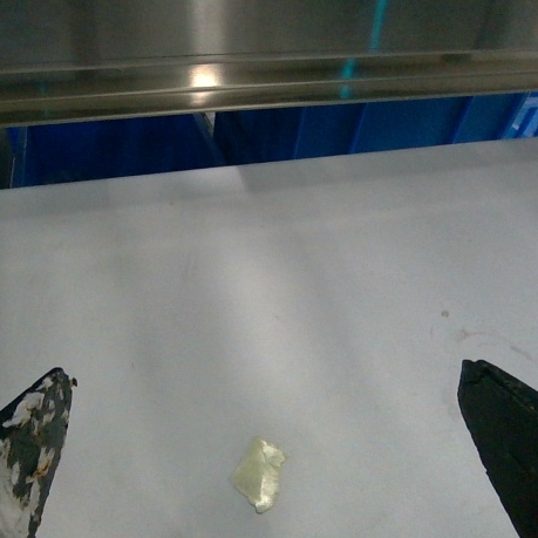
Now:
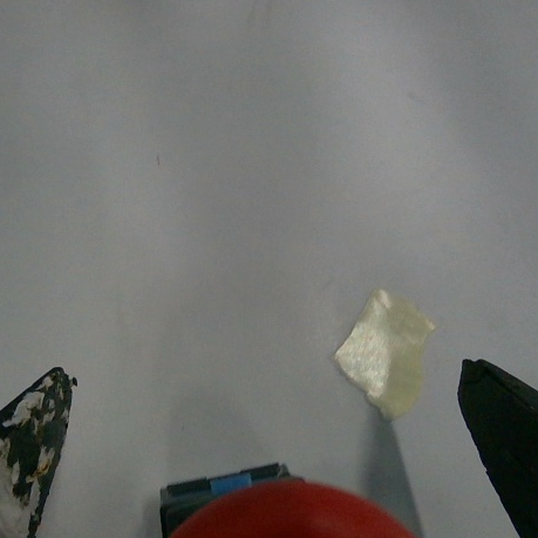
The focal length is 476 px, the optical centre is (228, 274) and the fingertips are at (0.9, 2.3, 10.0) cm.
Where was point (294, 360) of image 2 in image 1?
[208, 480]
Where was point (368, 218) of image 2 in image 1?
[251, 393]
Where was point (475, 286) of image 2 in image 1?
[311, 433]
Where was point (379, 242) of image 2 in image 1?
[257, 407]
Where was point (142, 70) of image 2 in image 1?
[122, 308]
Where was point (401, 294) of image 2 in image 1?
[269, 439]
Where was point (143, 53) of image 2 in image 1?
[122, 297]
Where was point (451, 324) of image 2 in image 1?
[297, 456]
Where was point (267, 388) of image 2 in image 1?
[193, 498]
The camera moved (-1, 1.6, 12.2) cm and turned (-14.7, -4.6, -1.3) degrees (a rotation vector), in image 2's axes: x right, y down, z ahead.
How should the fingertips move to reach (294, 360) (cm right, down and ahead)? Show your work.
In image 1: (208, 480)
Lens distortion: small
Without the rotation = (208, 480) rotated by (14.7, 4.6, 1.3) degrees = (243, 347)
Shift in x = 243 - 294 = -51 px
Pixels from centre = 243 - 228 = 15 px
Depth = (focal length * move right - pixels from centre * move ahead) / shift = (476 * (-1) - 15 * 12.2) / (-51) = (-476 - 183) / (-51) = -659 / (-51) = 12.9 cm
Right of the camera = (x - centre x) * depth / focal length = (294 - 228) * 12.9 / 476 = 1.8 cm
Down from the camera = (y - centre y) * depth / focal length = (360 - 274) * 12.9 / 476 = 2.3 cm
From the fingertips = (right, down, depth) - fingertips = (1.8, 2.3, 12.9) - (0.9, 2.3, 10.0) = (0.9, 0.0, 2.9) cm
Between the fingers? no
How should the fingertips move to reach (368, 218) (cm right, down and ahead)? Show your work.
In image 1: (251, 393)
Lens distortion: small
Without the rotation = (251, 393) rotated by (14.7, 4.6, 1.3) degrees = (287, 270)
Shift in x = 287 - 368 = -81 px
Pixels from centre = 287 - 228 = 59 px
Depth = (focal length * move right - pixels from centre * move ahead) / shift = (476 * (-1) - 59 * 12.2) / (-81) = (-476 - 719.8) / (-81) = -1195.8 / (-81) = 14.8 cm
Right of the camera = (x - centre x) * depth / focal length = (368 - 228) * 14.8 / 476 = 4.4 cm
Down from the camera = (y - centre y) * depth / focal length = (218 - 274) * 14.8 / 476 = -1.7 cm
From the fingertips = (right, down, depth) - fingertips = (4.4, -1.7, 14.8) - (0.9, 2.3, 10.0) = (3.5, -4.0, 4.8) cm
Between the fingers? no
